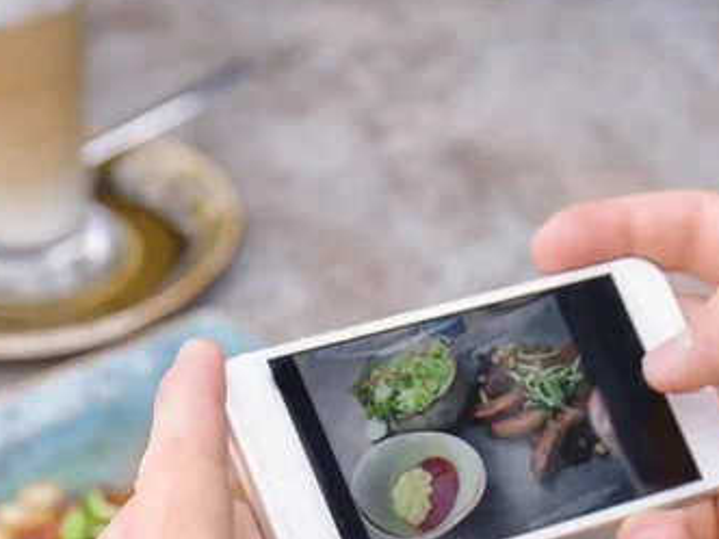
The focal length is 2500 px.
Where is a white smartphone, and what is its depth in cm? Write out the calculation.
Position in the image: (471, 434)
Edges: (245, 481), (709, 390)
Size in the image = sqrt((709 - 245)^2 + (481 - 390)^2) = 473 px
True size ≈ 13.1 cm
Depth = focal length * true size / size in the image = 2500 * 13.1 / 473 = 69.2 cm
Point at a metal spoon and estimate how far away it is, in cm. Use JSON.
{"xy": [96, 152], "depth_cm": 100.2}
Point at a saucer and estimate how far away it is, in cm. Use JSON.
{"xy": [107, 312], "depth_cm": 92.8}
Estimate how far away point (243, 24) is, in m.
1.11
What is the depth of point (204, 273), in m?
0.93
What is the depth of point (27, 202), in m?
0.95
